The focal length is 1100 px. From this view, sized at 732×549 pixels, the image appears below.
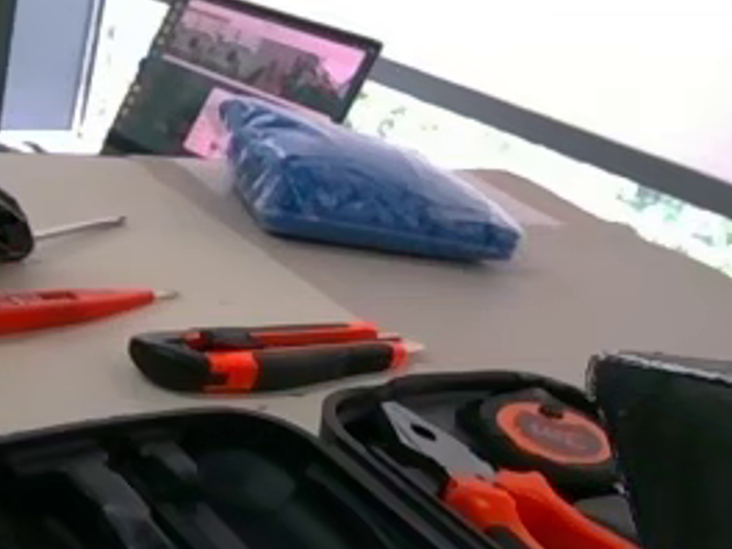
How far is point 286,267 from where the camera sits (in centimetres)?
64.7

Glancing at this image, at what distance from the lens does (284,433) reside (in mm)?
377

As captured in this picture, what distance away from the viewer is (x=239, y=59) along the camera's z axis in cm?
112.3

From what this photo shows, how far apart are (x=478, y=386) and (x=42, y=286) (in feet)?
0.701

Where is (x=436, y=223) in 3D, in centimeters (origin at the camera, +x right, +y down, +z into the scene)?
(4.1, -3.1, 69.7)

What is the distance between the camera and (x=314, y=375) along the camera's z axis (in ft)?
1.604

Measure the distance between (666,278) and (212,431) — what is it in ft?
1.886

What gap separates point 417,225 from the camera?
68.9cm

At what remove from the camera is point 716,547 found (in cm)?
8.5

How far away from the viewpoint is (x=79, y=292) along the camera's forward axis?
486 millimetres

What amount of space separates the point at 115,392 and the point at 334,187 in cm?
25.7

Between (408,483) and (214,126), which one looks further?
(214,126)

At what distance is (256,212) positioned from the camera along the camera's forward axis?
2.192 ft

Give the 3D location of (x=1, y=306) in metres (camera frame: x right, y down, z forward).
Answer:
(-0.152, 0.013, 0.443)

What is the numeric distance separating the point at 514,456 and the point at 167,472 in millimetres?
136

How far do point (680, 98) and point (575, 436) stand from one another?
56.3cm

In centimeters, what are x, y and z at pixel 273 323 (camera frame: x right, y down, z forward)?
(-4.8, 2.5, 55.7)

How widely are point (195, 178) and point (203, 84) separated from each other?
0.362 metres

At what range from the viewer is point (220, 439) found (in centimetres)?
37.0
